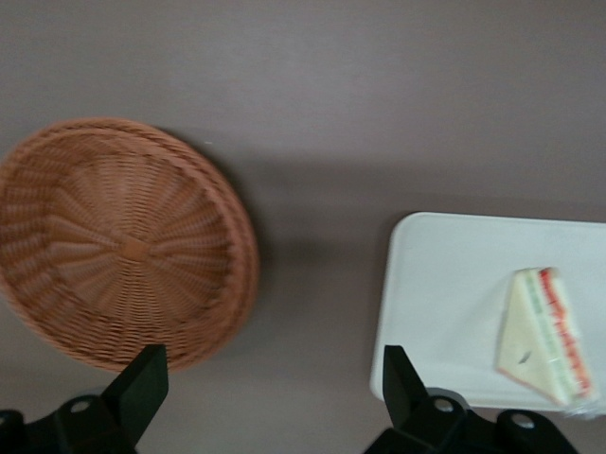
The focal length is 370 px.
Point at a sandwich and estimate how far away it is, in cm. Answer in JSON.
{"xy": [545, 330], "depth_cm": 40.7}
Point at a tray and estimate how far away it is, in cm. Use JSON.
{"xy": [445, 283], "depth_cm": 45.2}
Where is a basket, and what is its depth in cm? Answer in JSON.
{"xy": [123, 241], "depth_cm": 42.8}
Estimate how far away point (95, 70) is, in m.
0.39
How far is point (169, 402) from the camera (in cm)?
51.4
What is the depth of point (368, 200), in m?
0.42
